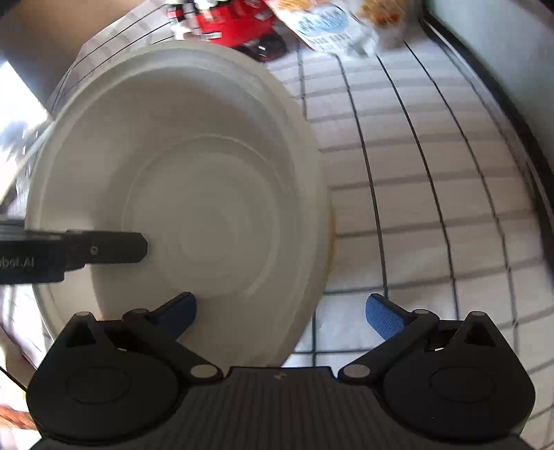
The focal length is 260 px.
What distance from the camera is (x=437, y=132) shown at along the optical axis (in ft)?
0.61

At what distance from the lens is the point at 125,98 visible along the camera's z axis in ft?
0.35

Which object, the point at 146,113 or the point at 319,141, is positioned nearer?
the point at 146,113

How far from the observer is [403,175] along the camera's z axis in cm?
18.4

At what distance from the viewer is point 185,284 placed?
0.451ft

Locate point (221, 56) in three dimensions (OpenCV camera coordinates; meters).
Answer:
(-0.021, -0.062, 0.079)

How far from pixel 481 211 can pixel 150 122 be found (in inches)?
9.09

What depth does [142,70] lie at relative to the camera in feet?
0.31

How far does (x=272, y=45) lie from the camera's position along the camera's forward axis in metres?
0.29

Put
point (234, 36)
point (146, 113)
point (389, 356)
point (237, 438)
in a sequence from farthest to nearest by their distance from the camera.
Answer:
point (234, 36), point (146, 113), point (389, 356), point (237, 438)

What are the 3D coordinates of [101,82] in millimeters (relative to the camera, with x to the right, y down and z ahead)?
(-86, -70, 91)

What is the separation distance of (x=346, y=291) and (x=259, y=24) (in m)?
0.31

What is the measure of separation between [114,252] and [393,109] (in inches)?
9.93

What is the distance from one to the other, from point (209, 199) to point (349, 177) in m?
0.11

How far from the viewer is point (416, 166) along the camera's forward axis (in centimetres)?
18.3

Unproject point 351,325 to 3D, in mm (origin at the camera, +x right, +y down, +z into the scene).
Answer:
(49, 65, 155)

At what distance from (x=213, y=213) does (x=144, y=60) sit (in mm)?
89

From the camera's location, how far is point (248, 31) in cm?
25.1

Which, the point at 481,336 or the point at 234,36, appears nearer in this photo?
the point at 481,336

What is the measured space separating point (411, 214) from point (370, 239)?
37 mm

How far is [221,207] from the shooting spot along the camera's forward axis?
0.14 meters

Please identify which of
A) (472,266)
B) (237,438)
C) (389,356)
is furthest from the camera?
(472,266)
